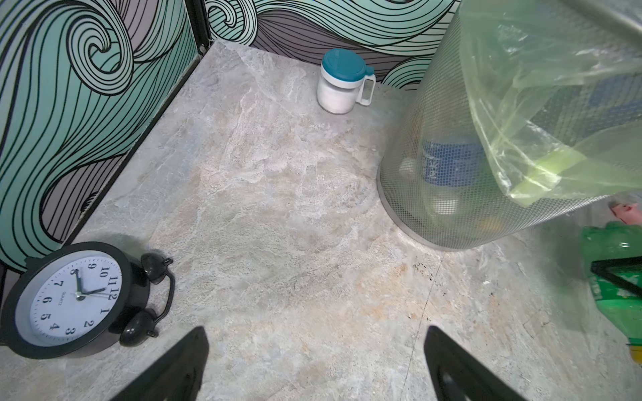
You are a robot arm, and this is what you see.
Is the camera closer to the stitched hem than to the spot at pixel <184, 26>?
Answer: no stitched hem in view
